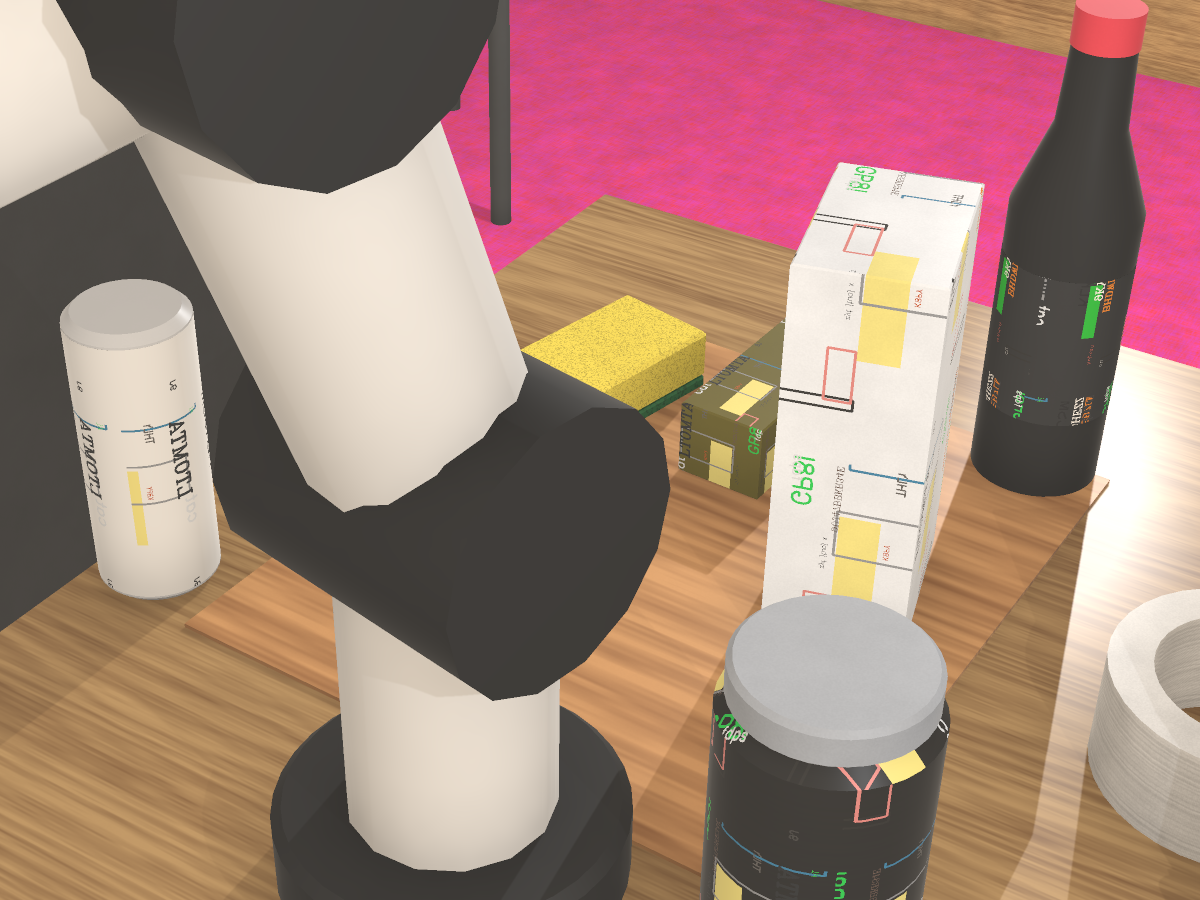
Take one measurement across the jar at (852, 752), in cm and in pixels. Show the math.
Physical size ≈ 7.3 cm
Edges: (710, 743), (944, 759)
Size in the image = √((944 - 710)² + (759 - 743)²) = 235 px
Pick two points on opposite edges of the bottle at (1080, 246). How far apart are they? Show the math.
Physical size ≈ 5.9 cm
Edges: (1004, 232), (1137, 258)
Size in the image = √((1137 - 1004)² + (258 - 232)²) = 136 px
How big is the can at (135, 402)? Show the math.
Physical size ≈ 13.9 cm
Edges: (122, 280), (158, 599)
Size in the image = √((158 - 122)² + (599 - 280)²) = 321 px
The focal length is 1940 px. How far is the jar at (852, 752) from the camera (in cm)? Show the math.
Distance from the camera = focal length · physical size / size in the image = 1940 · 7.3 / 235 = 60.3 cm
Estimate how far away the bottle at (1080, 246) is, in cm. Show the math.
Distance from the camera = focal length · physical size / size in the image = 1940 · 5.9 / 136 = 84.2 cm
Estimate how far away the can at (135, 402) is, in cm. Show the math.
Distance from the camera = focal length · physical size / size in the image = 1940 · 13.9 / 321 = 84.0 cm
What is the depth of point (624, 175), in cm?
277.4
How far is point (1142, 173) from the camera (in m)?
2.811
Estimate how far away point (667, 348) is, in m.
0.962
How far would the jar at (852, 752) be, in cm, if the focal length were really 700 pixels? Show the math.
Distance from the camera = focal length · physical size / size in the image = 700 · 7.3 / 235 = 21.7 cm
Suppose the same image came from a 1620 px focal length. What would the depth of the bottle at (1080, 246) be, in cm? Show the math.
Distance from the camera = focal length · physical size / size in the image = 1620 · 5.9 / 136 = 70.3 cm
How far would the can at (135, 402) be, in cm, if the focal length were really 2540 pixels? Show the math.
Distance from the camera = focal length · physical size / size in the image = 2540 · 13.9 / 321 = 110.0 cm
